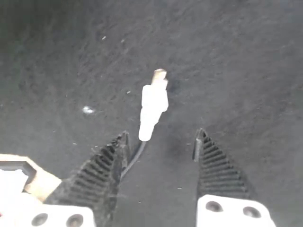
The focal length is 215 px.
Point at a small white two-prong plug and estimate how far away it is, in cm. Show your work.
Pixel: (153, 106)
Edges: (141, 104), (168, 106)
Span in pixels = √((168 - 141)² + (106 - 104)²) = 27 px
Physical span ≈ 1.9 cm
Distance from the camera = focal length · physical span / span in pixels = 215 · 1.9 / 27 = 15.1 cm
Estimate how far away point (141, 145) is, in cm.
16.5
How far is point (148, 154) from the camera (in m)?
0.169
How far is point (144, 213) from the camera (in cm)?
19.7
